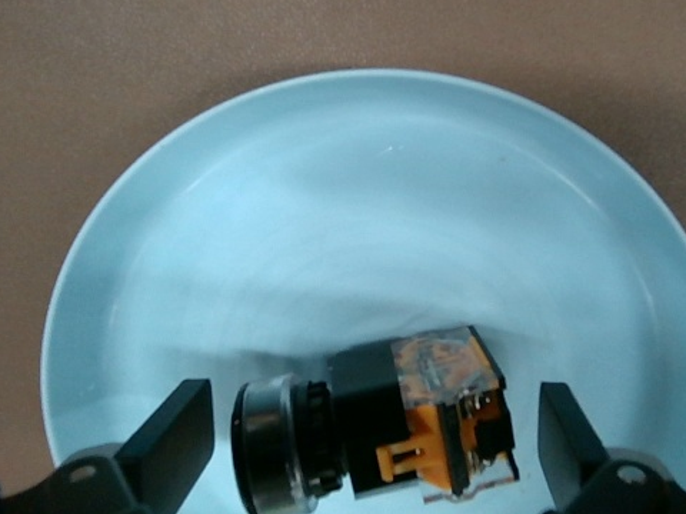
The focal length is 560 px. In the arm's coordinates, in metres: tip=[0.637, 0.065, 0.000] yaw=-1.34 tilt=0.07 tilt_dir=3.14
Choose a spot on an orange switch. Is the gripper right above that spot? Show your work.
Orange switch: pixel (406, 427)
Spot straight below the gripper: (375, 412)
Offset right in the image: about 0.010 m
Offset up in the image: about 0.014 m (as if seen from straight overhead; perspective puts the point's pixel below the landing spot)
Image right, in the arm's axes = (cos(yaw), sin(yaw)) = (cos(-1.34), sin(-1.34)) = (0.229, -0.973)
Image up, in the arm's axes = (-sin(yaw), cos(yaw)) = (0.973, 0.229)
Move = offset right * image right + offset up * image up = 0.010 * (0.229, -0.973) + 0.014 * (0.973, 0.229) = (0.016, -0.007) m
Goal = tip + move = (0.637, 0.065) + (0.016, -0.007) = (0.653, 0.058) m
Distance to move = sqrt(0.016^2 + (-0.007)^2) = 0.017 m
Lined up (within 0.02 m)? 0.017 < 0.02, so yes
